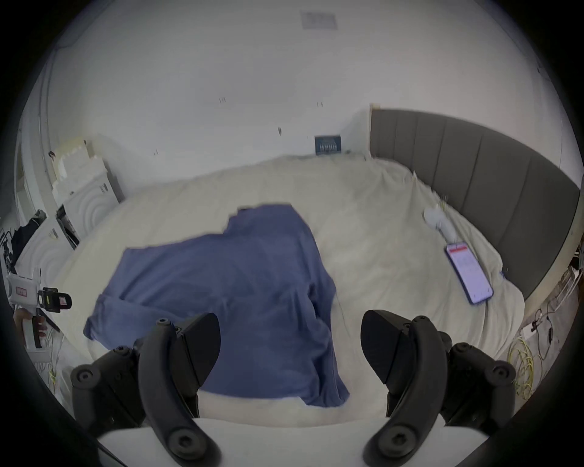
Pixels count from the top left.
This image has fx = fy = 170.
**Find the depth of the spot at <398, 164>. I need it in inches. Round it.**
approx. 25 in

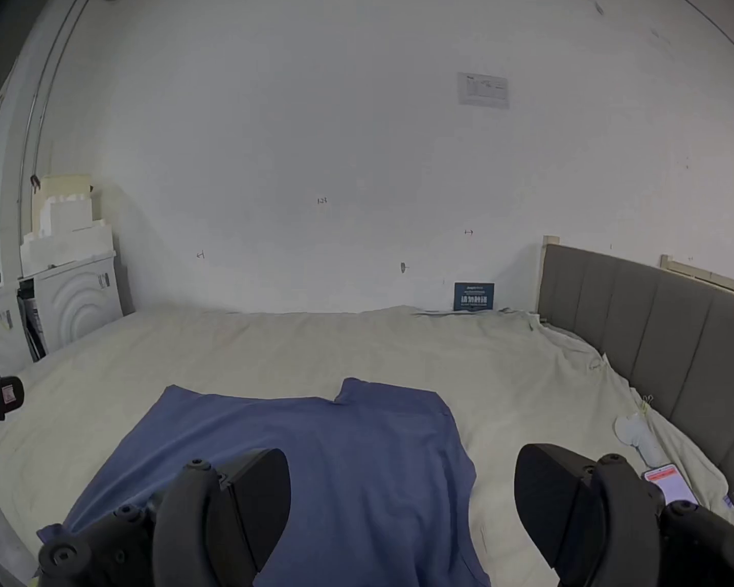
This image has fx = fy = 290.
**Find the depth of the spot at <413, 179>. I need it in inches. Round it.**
approx. 44 in

